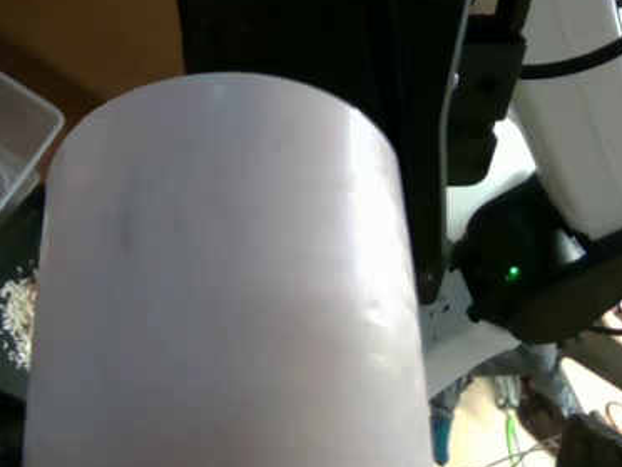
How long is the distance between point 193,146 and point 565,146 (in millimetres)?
260

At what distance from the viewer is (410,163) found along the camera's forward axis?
11.4 centimetres

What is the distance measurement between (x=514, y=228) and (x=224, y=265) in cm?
31.6

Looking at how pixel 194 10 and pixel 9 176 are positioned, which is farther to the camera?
pixel 9 176

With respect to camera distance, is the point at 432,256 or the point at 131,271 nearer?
the point at 131,271

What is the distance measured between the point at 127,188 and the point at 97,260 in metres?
0.011

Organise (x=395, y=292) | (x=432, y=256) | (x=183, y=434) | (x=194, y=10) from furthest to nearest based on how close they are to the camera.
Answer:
(x=194, y=10) → (x=432, y=256) → (x=395, y=292) → (x=183, y=434)

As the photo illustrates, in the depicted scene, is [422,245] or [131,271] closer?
[131,271]

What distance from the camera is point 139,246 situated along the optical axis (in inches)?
2.84

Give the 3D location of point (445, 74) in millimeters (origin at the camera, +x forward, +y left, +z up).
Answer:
(120, -29, 35)

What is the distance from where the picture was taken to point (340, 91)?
0.124 meters

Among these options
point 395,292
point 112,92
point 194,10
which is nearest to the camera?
point 395,292

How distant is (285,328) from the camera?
0.070 metres

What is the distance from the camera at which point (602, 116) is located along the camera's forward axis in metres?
0.277

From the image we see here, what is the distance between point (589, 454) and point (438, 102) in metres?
0.073

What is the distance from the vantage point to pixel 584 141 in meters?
0.286

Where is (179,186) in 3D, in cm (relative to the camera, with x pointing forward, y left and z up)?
(7.6, 1.8, 0.7)

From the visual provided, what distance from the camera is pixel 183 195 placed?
2.98 inches

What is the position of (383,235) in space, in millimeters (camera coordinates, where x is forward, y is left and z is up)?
(90, -12, 0)

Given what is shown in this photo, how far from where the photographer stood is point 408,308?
8.9 centimetres

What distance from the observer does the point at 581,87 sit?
0.877 feet

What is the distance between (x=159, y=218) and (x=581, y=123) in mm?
265
